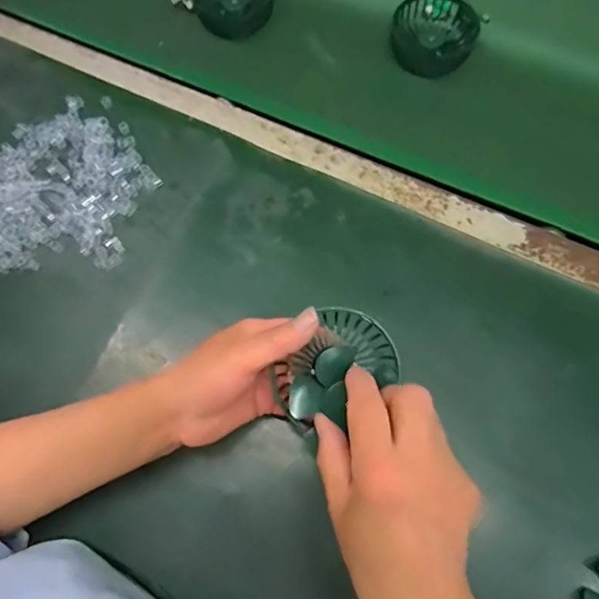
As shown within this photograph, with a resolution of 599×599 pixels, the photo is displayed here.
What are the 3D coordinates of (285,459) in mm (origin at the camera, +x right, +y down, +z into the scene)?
(-12, 130, 391)

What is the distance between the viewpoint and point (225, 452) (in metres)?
0.389

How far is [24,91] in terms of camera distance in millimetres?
495

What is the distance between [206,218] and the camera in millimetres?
457

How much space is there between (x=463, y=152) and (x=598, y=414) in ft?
1.093

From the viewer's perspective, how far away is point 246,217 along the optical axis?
45.6 cm

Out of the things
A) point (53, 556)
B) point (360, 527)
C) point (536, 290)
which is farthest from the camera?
point (536, 290)

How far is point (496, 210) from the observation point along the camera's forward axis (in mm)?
460

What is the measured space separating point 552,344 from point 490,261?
88 mm

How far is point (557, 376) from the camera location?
1.340ft

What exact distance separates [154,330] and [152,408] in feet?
0.397

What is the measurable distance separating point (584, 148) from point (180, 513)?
56.6 cm

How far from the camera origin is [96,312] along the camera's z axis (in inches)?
17.30

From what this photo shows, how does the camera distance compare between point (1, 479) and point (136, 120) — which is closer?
point (1, 479)

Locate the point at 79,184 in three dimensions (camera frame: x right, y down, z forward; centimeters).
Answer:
(-21.2, -11.1, 46.2)

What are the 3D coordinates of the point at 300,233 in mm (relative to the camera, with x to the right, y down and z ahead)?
(1, -61, 448)

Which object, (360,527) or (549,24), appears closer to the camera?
(360,527)

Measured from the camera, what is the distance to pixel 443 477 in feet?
0.846

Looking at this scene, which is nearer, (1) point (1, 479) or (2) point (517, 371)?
(1) point (1, 479)

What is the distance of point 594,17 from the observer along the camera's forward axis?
1.762 ft

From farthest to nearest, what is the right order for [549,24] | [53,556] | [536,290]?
[549,24] > [536,290] > [53,556]

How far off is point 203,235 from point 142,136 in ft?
0.415

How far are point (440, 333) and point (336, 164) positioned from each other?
0.191m
